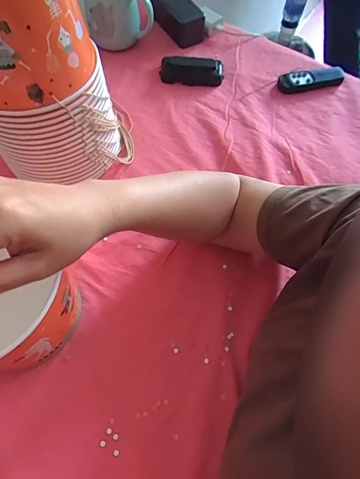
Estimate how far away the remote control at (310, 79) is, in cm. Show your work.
Edge pixels: (276, 85), (344, 74)
Physical span across the view ≈ 12.0 cm
Apparent span = √((344 - 276)² + (85 - 74)²) = 69 px
Focal length ≈ 320 px
Distance = focal length × physical span / apparent span = 320 × 12.0 / 69 = 55.7 cm
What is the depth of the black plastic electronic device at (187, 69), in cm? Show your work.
Edge pixels: (159, 71), (223, 74)
Physical span across the view ≈ 11.0 cm
Apparent span = √((223 - 159)² + (74 - 71)²) = 64 px
Distance = focal length × physical span / apparent span = 320 × 11.0 / 64 = 55.0 cm
